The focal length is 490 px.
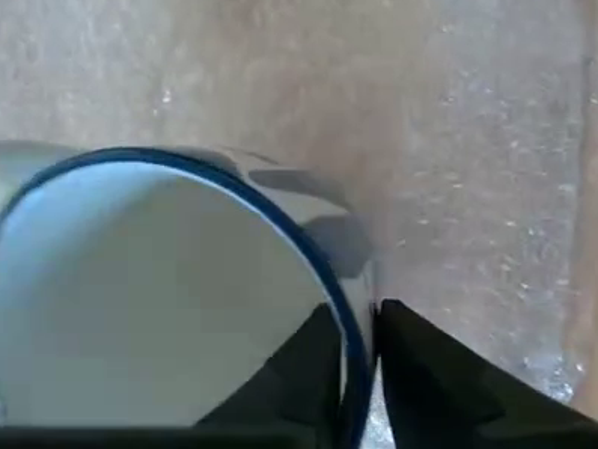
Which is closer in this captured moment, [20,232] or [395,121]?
[20,232]

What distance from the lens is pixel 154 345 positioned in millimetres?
110

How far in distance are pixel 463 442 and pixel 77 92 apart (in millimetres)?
208

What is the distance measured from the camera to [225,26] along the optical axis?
19.9 centimetres

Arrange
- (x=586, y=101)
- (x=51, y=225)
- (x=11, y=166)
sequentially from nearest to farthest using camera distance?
(x=51, y=225)
(x=586, y=101)
(x=11, y=166)

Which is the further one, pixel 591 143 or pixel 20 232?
pixel 591 143

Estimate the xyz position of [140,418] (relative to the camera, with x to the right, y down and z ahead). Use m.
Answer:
(-0.036, 0.044, 0.110)

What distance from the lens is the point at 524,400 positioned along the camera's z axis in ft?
0.20

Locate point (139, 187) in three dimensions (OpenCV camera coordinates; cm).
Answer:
(-3.4, -0.8, 10.5)

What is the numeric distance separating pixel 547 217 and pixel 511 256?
20mm

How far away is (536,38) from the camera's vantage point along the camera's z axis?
0.18 meters

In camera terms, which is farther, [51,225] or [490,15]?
[490,15]

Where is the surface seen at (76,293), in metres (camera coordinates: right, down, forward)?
(-0.050, 0.016, 0.111)

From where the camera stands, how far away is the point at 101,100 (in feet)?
0.69

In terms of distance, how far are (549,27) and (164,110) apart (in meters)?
0.15

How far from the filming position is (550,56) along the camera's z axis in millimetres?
181

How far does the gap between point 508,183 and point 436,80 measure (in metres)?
0.05

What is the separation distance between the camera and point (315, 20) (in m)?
0.19

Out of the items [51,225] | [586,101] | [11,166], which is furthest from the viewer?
[11,166]

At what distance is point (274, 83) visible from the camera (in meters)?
0.20

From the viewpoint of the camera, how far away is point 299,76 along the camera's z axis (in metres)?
0.20

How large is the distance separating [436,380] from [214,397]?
0.188ft

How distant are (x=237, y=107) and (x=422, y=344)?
14.6cm
